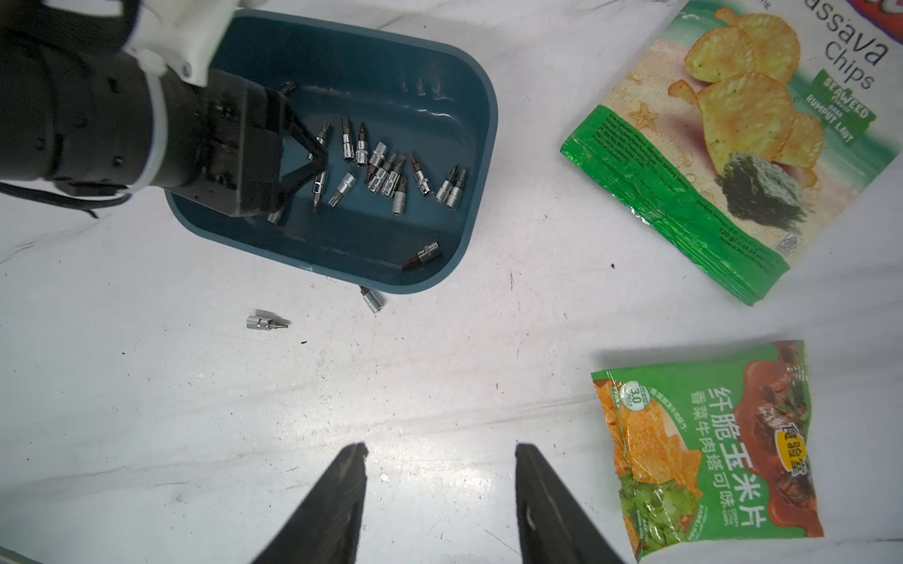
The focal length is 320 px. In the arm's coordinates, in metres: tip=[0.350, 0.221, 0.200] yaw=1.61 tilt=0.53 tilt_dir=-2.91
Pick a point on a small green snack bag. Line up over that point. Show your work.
Small green snack bag: pixel (707, 424)
Where the gripper would land: (466, 357)
Error right in the picture: about 0.179 m
Error up in the picture: about -0.036 m
Picture right, in the arm's axes = (cos(yaw), sin(yaw)) = (cos(1.61), sin(1.61)) = (-0.039, 0.999)
Picture up, in the arm's axes = (-sin(yaw), cos(yaw)) = (-0.999, -0.039)
Move = error right * picture right + error up * picture up = 0.179 * (-0.039, 0.999) + (-0.036) * (-0.999, -0.039) = (0.029, 0.180) m
Target = tip + move = (0.350, 0.221) + (0.029, 0.180) = (0.379, 0.401) m
Distance to move = sqrt(0.029^2 + 0.180^2) = 0.182 m
Lined up to begin with (within 0.02 m)? 0.182 >= 0.02, so no
